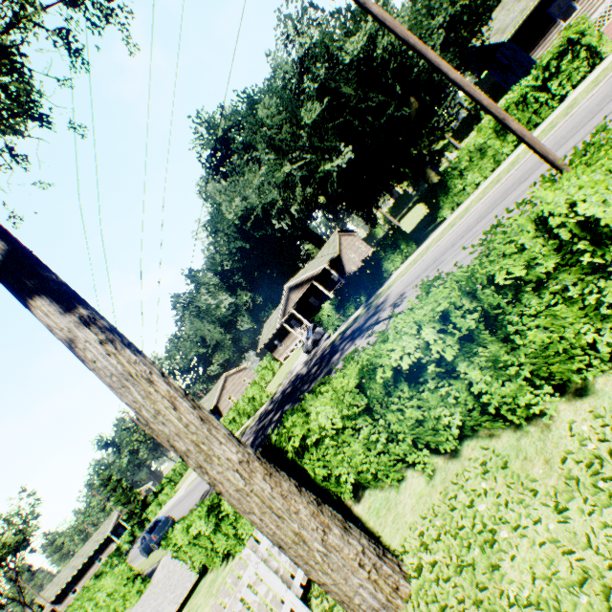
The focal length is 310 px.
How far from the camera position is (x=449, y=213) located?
61.6 ft

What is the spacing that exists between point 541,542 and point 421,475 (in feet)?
7.31

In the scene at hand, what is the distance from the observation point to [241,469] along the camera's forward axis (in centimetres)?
382

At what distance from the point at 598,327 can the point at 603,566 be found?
2.19 metres

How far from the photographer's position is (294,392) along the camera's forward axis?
2164cm

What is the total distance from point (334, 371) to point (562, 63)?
1812cm

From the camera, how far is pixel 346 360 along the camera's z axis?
19.1ft

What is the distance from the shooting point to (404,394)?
14.7 feet

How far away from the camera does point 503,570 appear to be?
10.4 ft

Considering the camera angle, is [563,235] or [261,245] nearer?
[563,235]

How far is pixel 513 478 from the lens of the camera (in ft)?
12.1

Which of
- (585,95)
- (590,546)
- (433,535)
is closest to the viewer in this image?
(590,546)

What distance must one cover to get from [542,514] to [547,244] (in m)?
2.86

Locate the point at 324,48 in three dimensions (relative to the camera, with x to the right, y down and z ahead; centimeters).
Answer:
(88, -1217, 1445)

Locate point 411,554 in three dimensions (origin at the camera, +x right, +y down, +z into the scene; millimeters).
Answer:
(1441, 3383, 4172)

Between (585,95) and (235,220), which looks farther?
(235,220)

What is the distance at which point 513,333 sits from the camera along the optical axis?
3666 millimetres

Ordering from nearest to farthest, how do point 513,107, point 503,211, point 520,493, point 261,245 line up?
point 520,493 < point 503,211 < point 513,107 < point 261,245

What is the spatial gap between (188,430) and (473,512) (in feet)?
12.3

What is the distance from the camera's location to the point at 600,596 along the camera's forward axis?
2471 millimetres

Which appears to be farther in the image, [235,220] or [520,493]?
[235,220]

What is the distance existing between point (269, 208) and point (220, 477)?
4959 cm

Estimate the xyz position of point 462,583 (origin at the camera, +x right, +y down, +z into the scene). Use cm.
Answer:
(174, 309, 341)
